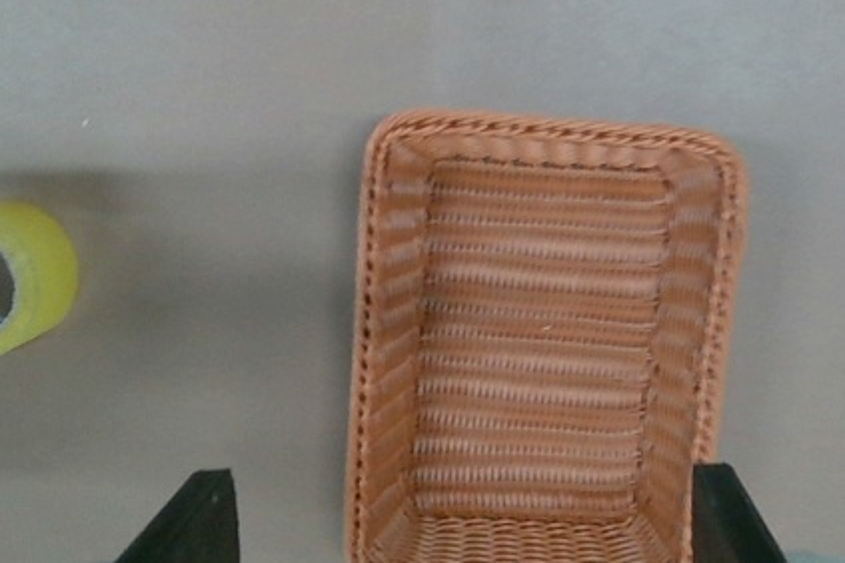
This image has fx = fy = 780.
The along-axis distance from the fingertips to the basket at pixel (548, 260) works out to 39.3 centimeters.
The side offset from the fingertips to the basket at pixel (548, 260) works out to 3.8 centimeters right.
